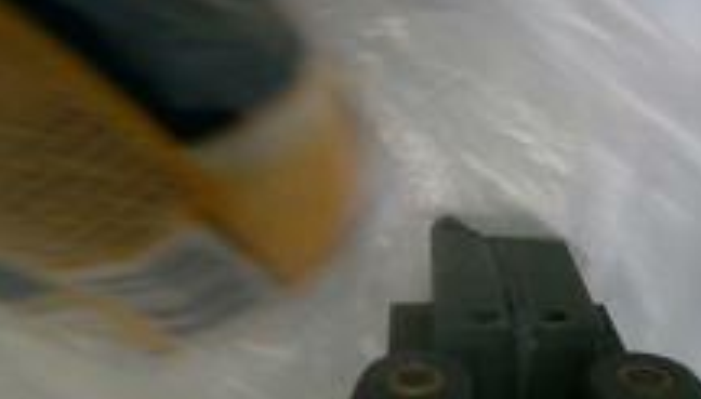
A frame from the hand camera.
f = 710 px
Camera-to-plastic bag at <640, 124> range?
Roughly 123 millimeters.
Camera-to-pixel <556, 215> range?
Roughly 130 millimeters.
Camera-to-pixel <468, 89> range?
Roughly 128 millimeters.
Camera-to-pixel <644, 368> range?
Roughly 70 millimeters.
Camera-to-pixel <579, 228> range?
Roughly 131 millimeters.
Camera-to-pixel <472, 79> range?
Roughly 128 millimeters.
